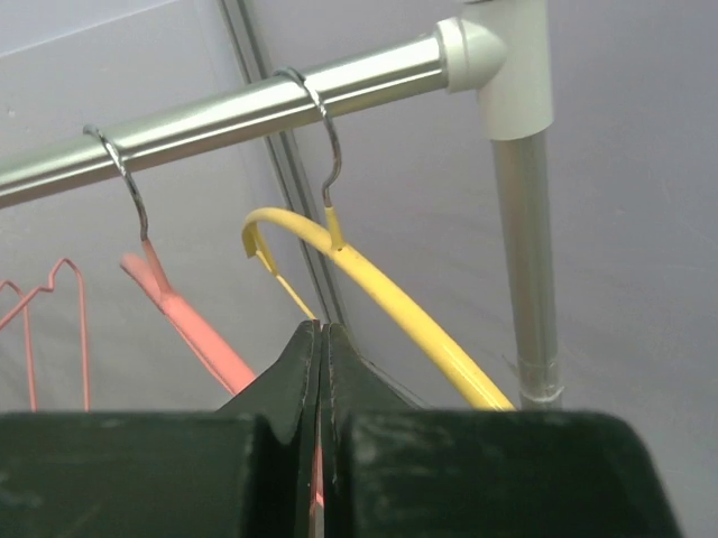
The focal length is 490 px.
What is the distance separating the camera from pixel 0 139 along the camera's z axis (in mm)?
470

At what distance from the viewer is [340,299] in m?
0.802

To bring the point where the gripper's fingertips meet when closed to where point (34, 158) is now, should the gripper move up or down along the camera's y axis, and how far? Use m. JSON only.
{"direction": "up", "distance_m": 0.067}

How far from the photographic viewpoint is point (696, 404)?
1.242 ft

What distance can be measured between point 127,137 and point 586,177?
0.300m

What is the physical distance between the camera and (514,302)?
0.730 ft

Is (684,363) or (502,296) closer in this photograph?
(684,363)

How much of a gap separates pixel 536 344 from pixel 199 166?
0.502 metres

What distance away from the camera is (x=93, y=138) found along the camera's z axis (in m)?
0.187

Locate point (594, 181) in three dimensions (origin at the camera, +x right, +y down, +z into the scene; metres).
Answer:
(0.162, -0.061, 0.346)

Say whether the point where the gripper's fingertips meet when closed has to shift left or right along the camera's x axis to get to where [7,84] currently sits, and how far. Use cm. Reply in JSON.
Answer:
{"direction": "left", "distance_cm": 33.8}

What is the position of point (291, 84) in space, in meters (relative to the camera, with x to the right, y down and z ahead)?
(-0.024, -0.066, 0.172)

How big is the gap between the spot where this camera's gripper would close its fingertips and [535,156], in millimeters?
103

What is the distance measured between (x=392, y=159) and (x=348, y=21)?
0.449 feet

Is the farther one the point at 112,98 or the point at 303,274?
the point at 303,274

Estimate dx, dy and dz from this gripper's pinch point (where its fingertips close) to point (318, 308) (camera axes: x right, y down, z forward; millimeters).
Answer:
(-57, 47, 665)

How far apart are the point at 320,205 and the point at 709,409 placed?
1.608 ft

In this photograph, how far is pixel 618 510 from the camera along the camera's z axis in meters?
0.031

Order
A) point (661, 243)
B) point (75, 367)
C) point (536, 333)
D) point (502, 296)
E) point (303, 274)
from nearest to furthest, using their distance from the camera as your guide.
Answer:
point (536, 333) < point (661, 243) < point (502, 296) < point (75, 367) < point (303, 274)

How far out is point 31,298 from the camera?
0.531m

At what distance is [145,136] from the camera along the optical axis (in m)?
0.179

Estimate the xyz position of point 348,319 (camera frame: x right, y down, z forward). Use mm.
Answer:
(-19, 86, 820)

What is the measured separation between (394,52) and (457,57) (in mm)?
22

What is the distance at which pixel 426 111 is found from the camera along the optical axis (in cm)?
43.6

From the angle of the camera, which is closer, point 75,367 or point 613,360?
point 613,360

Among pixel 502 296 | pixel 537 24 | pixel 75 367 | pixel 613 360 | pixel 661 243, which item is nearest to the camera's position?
pixel 537 24

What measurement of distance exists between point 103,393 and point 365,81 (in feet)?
2.042
